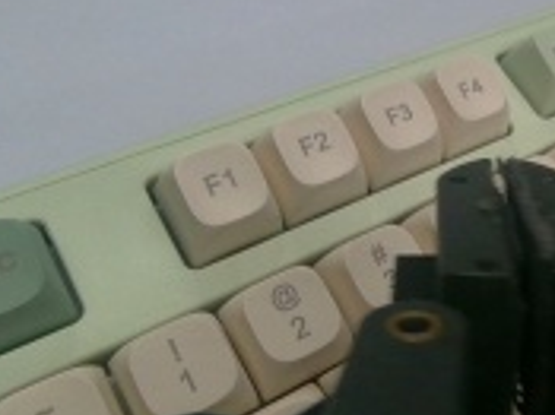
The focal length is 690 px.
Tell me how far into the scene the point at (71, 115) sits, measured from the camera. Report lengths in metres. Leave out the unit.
0.180

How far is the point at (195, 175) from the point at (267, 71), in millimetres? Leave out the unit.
77

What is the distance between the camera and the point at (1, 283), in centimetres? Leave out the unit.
11.3

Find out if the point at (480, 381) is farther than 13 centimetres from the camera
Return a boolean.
false

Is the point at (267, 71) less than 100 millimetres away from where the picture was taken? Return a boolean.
false

